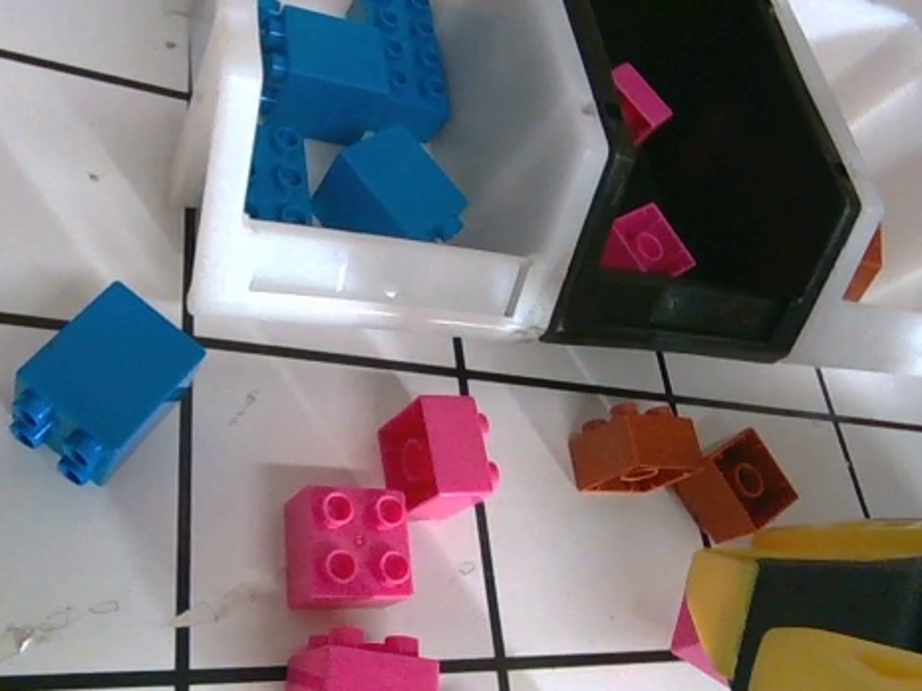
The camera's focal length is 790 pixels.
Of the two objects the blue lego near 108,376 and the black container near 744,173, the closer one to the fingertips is the blue lego.
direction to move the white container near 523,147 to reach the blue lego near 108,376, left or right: left
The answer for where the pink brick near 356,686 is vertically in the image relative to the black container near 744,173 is down.
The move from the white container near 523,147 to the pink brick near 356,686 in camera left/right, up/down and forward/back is 6 cm to the left, 15 cm down and 7 cm back.
